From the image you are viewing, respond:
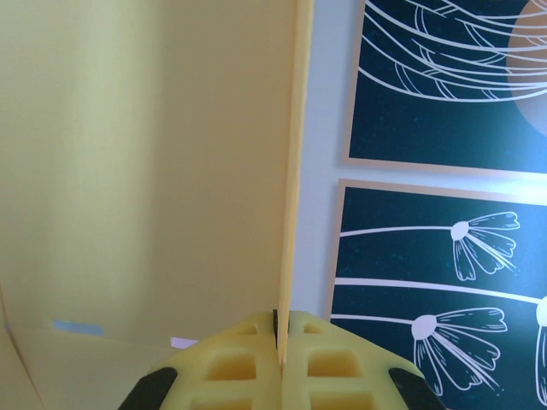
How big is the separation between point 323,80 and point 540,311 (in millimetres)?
444

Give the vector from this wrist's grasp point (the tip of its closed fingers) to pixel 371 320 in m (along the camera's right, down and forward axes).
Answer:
(0.145, 0.134, 0.412)

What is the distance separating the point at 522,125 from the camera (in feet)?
1.485

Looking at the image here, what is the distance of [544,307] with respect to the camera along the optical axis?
456 millimetres

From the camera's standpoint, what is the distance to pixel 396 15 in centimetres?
47.9

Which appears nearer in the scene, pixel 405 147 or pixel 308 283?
pixel 405 147

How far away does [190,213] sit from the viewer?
115 millimetres

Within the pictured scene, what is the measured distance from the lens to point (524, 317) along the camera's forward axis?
18.18 inches

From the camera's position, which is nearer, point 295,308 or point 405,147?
point 405,147

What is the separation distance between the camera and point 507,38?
0.452 metres

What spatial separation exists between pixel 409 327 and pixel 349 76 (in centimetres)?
38.1

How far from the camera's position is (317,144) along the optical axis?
0.509 meters

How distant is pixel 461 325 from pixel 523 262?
0.399ft

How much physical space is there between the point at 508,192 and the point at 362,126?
0.715ft

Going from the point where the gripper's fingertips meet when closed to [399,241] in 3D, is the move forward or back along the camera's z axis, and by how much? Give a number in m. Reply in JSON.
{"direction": "forward", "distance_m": 0.399}

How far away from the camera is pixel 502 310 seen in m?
0.467

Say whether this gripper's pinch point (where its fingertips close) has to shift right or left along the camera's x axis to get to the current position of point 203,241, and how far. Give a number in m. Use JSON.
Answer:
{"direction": "left", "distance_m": 0.026}

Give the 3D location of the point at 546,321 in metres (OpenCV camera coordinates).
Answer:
(0.373, 0.154, 0.457)

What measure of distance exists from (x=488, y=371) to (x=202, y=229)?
1.760 ft

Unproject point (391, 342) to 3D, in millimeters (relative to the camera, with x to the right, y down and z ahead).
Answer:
(176, 200, 500)

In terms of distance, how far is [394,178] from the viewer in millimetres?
489

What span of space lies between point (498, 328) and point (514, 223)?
0.489 feet

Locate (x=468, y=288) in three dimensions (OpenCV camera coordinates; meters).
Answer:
(0.277, 0.113, 0.475)

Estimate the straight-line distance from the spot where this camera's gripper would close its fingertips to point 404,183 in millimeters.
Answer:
442
